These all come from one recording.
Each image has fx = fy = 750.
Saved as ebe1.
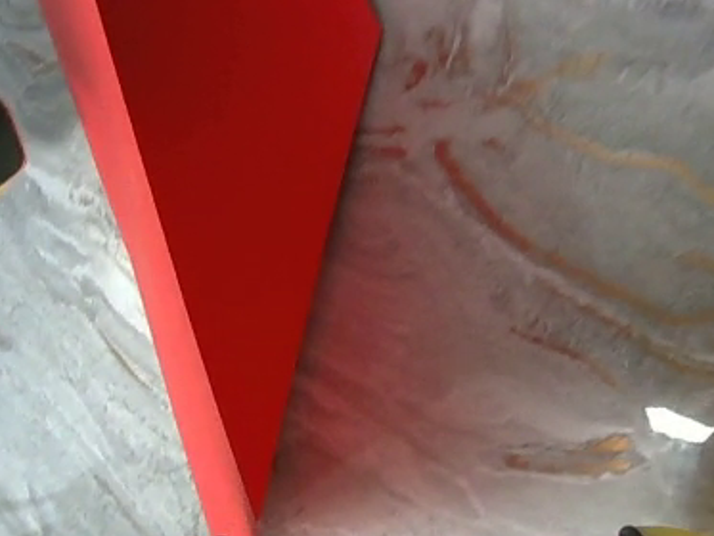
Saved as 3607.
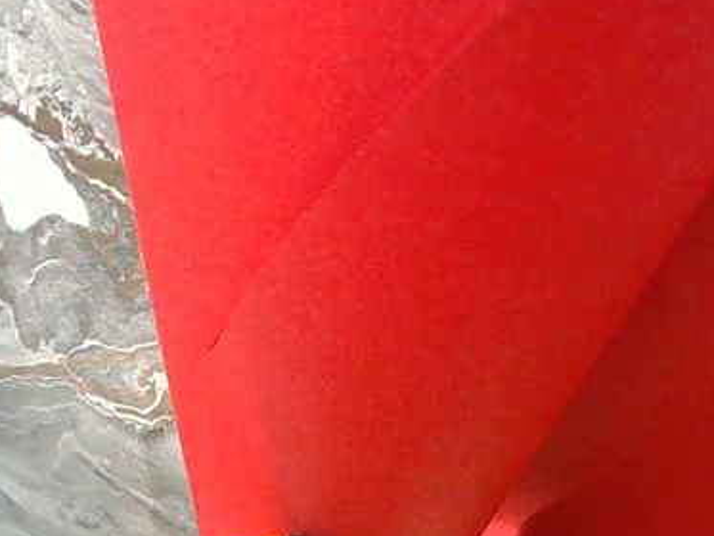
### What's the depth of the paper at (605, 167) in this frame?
2.5 inches.

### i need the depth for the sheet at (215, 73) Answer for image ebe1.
4.3 inches.

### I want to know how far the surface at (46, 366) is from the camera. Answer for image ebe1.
9.8 inches.

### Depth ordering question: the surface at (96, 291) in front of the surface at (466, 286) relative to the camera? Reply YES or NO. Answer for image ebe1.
NO.

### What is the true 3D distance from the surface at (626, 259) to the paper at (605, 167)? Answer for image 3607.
0.3 inches.

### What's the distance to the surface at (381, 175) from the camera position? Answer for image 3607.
3.0 inches.

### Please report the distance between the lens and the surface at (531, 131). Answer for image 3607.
2.6 inches.

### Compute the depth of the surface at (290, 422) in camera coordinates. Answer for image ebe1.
6.2 inches.

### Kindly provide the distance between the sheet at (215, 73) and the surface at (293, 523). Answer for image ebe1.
4.0 inches.

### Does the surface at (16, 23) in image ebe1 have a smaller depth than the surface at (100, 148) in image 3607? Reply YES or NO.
NO.

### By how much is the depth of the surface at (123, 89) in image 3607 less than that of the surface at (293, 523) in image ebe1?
2.8 inches.

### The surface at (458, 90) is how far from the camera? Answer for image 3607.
2.7 inches.

